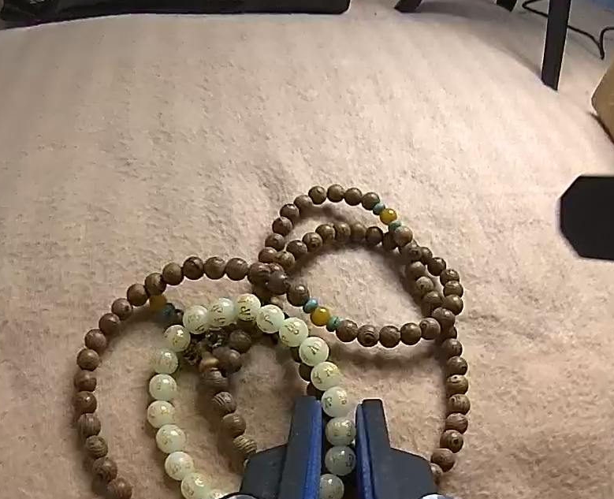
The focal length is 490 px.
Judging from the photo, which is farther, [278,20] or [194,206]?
[278,20]

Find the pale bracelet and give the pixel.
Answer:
(245,392)

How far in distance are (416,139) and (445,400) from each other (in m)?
0.12

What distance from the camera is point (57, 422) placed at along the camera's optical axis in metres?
0.12

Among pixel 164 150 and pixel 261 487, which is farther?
pixel 164 150

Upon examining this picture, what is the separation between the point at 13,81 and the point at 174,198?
0.436 feet

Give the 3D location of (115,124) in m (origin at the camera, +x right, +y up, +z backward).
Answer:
(-0.083, 0.055, -0.196)

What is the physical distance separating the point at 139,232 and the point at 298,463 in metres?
0.10

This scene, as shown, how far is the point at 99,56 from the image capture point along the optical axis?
0.23 metres

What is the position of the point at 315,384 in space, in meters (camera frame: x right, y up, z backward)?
(0.002, -0.037, -0.131)

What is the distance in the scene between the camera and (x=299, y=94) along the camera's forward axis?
226 mm

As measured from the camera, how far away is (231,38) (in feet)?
0.83

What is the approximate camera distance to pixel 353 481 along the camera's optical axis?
0.380ft

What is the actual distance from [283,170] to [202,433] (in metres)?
0.11

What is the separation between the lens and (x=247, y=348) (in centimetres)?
13.9

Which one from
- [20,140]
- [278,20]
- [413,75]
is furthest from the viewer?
[278,20]

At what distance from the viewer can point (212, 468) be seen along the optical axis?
0.384 feet

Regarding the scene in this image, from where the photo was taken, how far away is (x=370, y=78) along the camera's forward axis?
24.4 cm
